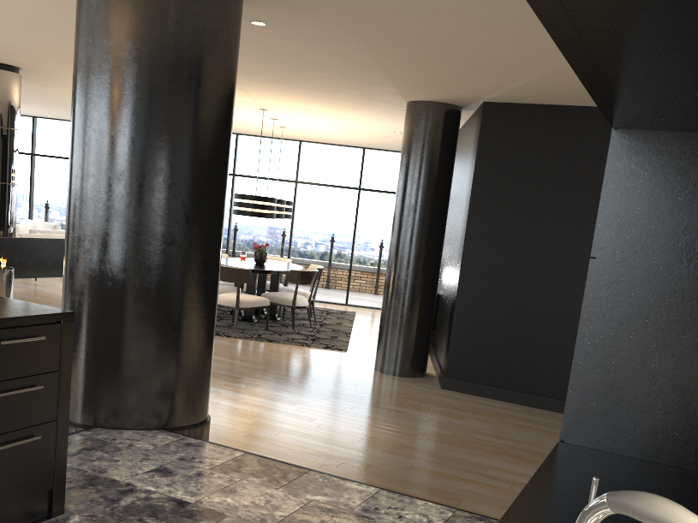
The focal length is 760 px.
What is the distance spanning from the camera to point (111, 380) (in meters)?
4.20

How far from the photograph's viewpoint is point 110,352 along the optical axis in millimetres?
4186

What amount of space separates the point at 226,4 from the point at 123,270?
1552 millimetres

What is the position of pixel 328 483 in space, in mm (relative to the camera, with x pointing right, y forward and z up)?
(-104, 3730, -1120)

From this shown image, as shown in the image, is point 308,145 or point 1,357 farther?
point 308,145

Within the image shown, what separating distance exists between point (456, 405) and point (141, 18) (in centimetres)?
418

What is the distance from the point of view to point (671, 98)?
4.91 feet

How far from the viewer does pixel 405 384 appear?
7.34 m

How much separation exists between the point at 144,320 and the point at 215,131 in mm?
1132

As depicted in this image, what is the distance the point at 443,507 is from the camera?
141 inches

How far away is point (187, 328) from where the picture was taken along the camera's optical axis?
4.35m

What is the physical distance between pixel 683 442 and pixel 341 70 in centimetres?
515

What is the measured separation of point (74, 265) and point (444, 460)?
8.77 feet

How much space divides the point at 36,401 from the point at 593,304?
207cm

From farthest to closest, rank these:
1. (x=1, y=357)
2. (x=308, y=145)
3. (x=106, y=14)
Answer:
1. (x=308, y=145)
2. (x=106, y=14)
3. (x=1, y=357)

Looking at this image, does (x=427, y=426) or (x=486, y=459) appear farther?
(x=427, y=426)

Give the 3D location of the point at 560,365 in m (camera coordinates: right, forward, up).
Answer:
(1.94, 6.89, -0.95)

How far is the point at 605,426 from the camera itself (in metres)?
1.94

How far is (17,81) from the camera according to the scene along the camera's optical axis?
8470mm

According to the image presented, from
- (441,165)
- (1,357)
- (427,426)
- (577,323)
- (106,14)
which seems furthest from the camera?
(441,165)

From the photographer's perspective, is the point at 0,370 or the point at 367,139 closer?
the point at 0,370

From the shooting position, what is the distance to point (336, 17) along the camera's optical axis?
481 cm

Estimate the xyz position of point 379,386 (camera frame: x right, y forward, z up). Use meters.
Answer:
(0.29, 7.13, -1.19)
